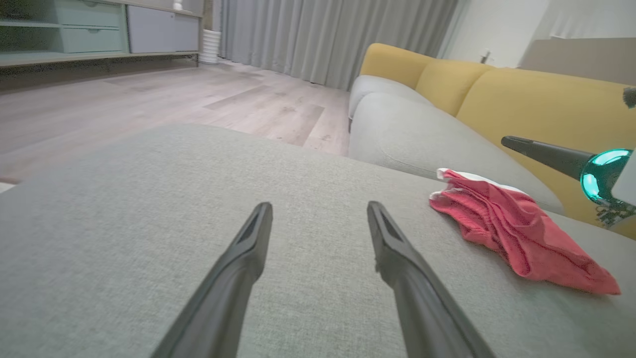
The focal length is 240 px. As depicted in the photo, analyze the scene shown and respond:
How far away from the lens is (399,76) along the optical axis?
8.485ft

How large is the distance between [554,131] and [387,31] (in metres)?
3.050

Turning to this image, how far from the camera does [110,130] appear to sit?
3.541 feet

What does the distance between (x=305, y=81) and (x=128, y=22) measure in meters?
2.181

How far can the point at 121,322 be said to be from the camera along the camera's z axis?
0.478 feet

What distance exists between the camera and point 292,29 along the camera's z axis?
10.793 ft

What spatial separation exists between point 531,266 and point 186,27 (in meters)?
2.966

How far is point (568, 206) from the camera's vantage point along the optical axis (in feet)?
2.180

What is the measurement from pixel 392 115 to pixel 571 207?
2.015 ft

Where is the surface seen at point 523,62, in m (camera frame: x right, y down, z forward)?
(1.323, -0.822, 1.497)

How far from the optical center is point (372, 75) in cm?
266.0

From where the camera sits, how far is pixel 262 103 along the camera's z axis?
6.567 feet

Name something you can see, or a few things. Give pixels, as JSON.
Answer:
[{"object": "teal glowing ring", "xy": [603, 173]}]

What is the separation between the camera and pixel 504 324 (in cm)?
19.7

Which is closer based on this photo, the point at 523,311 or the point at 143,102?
the point at 523,311

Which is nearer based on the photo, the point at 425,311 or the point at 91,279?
the point at 425,311

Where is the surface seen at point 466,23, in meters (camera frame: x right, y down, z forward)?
(1.588, -1.787, 2.519)
